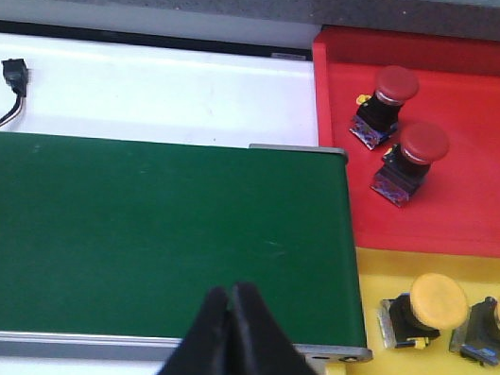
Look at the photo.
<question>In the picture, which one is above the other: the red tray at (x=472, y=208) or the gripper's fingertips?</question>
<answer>the red tray at (x=472, y=208)</answer>
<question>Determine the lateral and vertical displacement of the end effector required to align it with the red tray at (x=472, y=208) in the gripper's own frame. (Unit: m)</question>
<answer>0.215 m right, 0.089 m down</answer>
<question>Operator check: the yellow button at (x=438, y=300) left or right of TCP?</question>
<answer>right</answer>
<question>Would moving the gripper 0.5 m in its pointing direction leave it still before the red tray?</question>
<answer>no</answer>
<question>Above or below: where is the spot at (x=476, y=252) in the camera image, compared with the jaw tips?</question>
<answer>above</answer>
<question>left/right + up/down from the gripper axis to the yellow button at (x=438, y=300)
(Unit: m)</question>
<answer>0.130 m right, 0.099 m down</answer>
